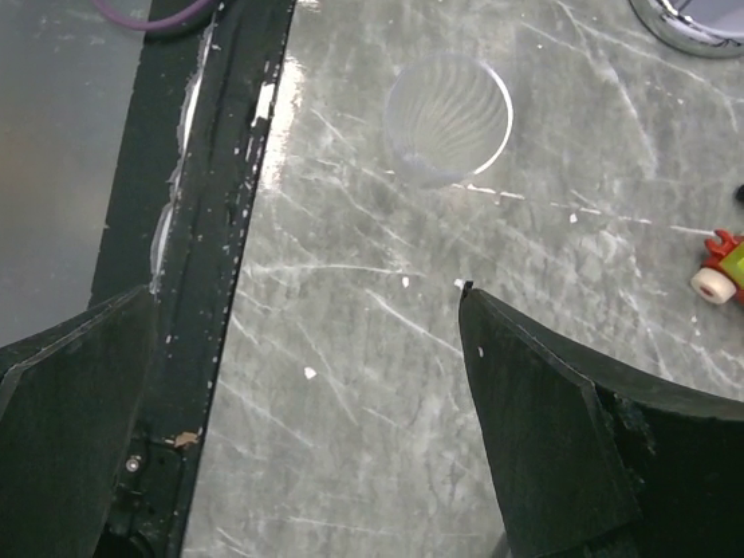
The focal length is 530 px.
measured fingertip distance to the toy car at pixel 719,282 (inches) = 15.0
